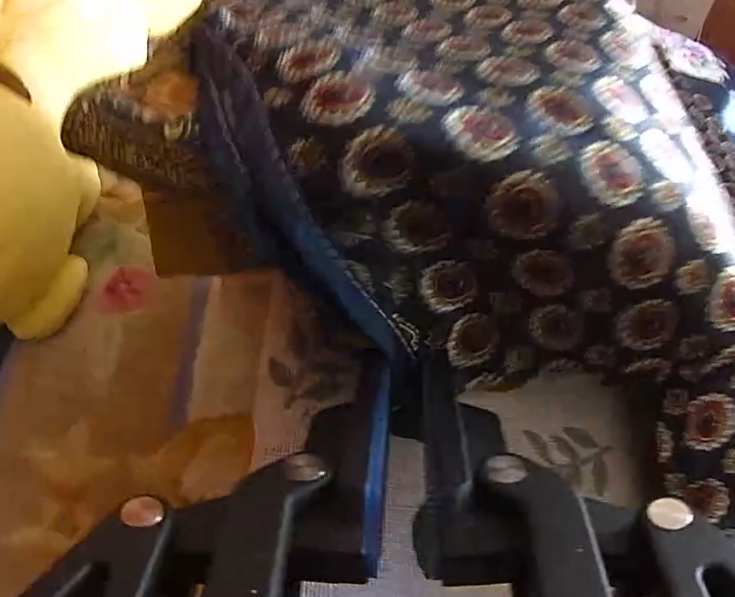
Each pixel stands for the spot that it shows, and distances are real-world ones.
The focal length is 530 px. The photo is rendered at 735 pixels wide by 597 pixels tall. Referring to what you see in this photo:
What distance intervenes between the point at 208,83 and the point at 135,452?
0.844 feet

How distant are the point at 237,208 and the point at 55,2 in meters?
0.36

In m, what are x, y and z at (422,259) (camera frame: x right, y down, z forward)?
(0.011, -0.008, 0.107)

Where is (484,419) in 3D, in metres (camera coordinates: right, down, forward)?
(0.022, 0.023, 0.096)

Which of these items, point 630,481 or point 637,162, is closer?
point 637,162

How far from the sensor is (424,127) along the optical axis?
9.8 cm

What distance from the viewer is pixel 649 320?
0.353ft

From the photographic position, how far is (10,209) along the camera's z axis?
0.28 m

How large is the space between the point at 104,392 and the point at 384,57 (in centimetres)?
29.0

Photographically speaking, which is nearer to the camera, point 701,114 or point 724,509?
point 724,509

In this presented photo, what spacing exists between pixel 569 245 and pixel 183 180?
3.21 inches

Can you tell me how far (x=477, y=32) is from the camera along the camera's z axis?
12.2 centimetres

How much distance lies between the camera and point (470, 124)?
10.1cm

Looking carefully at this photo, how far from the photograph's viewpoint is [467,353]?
11.5 cm

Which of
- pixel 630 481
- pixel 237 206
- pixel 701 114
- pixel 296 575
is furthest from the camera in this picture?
pixel 701 114

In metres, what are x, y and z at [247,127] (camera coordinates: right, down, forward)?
(-0.024, -0.033, 0.099)

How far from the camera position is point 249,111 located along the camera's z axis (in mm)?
99

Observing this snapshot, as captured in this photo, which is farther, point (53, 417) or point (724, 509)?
point (53, 417)

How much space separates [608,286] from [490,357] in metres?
0.03

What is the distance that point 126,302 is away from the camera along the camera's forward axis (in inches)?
13.66

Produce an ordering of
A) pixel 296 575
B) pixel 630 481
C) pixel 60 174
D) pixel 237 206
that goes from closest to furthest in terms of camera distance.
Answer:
1. pixel 296 575
2. pixel 237 206
3. pixel 630 481
4. pixel 60 174

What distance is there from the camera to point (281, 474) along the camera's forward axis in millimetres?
80

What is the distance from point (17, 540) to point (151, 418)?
12.5 cm
